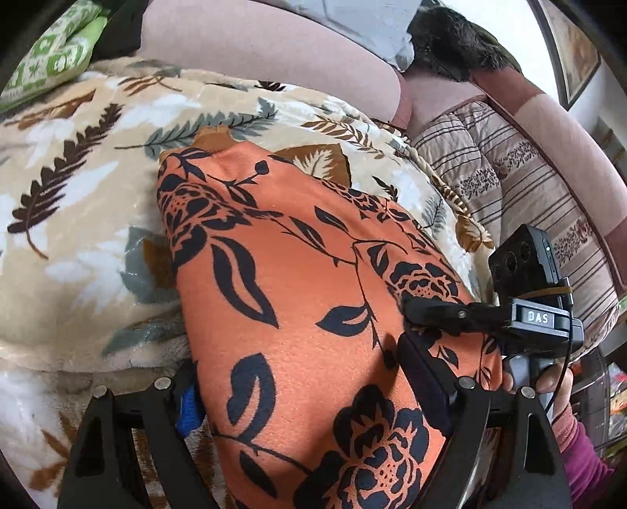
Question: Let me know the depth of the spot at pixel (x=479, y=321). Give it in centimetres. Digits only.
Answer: 11.7

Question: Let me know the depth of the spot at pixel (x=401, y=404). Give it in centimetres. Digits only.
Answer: 9.6

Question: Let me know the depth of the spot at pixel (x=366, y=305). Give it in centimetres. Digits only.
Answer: 11.1

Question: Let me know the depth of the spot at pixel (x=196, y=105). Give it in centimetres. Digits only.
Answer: 23.2

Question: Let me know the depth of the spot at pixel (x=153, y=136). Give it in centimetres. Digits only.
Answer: 18.2

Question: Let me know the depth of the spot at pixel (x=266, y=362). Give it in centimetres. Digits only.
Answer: 7.3

